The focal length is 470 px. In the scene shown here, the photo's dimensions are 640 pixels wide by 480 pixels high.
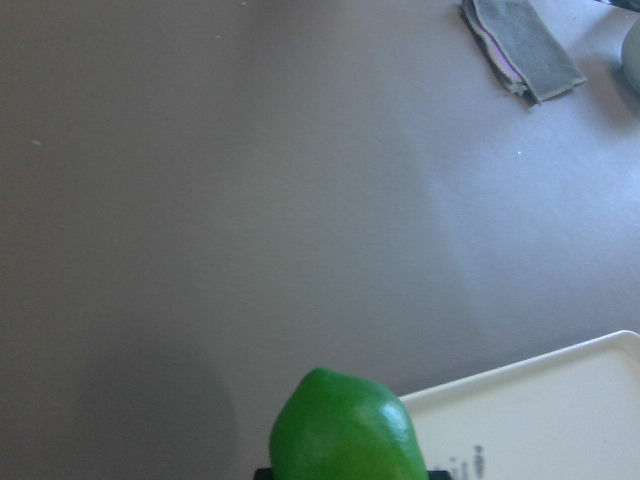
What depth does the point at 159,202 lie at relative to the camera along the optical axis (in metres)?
0.248

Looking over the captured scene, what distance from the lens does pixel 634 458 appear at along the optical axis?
31.4 centimetres

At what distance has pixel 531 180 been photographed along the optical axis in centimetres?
40.8

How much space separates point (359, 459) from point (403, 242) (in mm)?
198

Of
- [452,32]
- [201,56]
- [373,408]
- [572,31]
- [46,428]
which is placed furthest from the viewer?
[572,31]

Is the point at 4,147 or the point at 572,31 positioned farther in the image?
the point at 572,31

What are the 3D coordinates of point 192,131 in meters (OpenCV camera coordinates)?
(-0.076, -0.066, 0.277)

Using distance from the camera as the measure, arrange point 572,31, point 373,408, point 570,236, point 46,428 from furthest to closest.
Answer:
point 572,31 → point 570,236 → point 46,428 → point 373,408

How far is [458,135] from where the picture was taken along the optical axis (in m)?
0.390

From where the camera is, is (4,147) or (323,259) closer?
(4,147)

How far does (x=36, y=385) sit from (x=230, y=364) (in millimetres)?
81

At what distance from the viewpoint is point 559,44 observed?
0.530 metres

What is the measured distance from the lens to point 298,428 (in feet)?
0.469

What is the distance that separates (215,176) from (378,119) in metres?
0.146

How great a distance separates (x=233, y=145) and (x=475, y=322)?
0.633ft

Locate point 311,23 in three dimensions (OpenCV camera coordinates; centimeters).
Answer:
(-0.7, -17.5, 37.2)

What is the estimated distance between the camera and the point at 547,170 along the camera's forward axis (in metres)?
0.426

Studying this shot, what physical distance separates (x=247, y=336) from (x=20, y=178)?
0.133m

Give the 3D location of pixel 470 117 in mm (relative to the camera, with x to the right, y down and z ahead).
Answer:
(132, -110, 410)

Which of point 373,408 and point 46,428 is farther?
point 46,428

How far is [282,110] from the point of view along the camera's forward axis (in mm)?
316

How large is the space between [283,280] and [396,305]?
0.074 m

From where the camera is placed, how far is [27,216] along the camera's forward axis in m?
0.216
